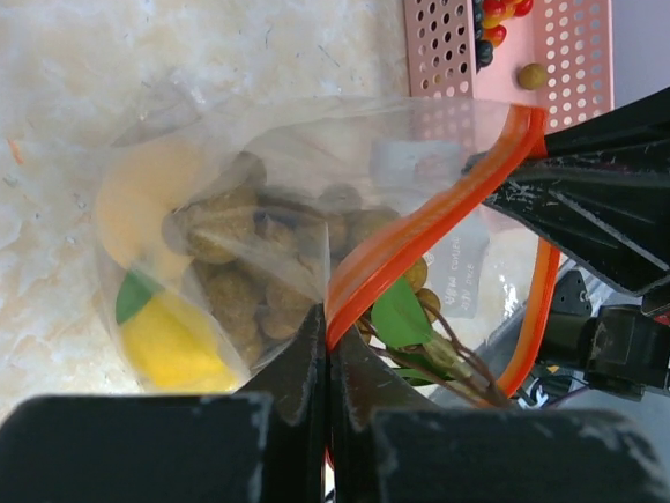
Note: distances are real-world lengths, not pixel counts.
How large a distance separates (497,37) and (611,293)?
0.383 metres

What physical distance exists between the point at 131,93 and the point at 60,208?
90 millimetres

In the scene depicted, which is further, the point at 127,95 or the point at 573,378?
the point at 573,378

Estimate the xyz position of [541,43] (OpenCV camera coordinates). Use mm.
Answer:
(231, -233, 509)

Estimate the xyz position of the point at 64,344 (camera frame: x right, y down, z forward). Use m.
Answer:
(-0.174, 0.059, 0.284)

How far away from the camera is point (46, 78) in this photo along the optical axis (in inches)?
10.83

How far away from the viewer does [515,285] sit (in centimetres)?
52.2

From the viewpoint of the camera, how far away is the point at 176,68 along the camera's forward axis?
31.6 cm

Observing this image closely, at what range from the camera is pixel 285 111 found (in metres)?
0.361

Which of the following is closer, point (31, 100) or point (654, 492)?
point (654, 492)

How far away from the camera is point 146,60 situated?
1.002 feet

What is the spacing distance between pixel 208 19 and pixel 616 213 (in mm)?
298

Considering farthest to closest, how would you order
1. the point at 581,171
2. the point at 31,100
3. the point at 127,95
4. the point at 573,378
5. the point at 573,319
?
the point at 573,378 > the point at 573,319 > the point at 127,95 > the point at 31,100 > the point at 581,171

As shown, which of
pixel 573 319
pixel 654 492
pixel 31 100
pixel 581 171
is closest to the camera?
pixel 654 492

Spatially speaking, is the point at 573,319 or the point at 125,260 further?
the point at 573,319

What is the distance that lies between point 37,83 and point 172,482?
320mm

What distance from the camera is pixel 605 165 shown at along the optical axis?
0.459ft

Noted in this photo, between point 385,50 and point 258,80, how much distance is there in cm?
13.3

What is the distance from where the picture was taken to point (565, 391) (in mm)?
563

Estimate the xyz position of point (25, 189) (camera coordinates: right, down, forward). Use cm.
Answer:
(-18.9, -3.8, 27.1)

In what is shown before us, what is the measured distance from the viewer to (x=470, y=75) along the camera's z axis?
355 millimetres

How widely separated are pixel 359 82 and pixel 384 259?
313mm

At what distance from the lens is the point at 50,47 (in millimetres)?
276
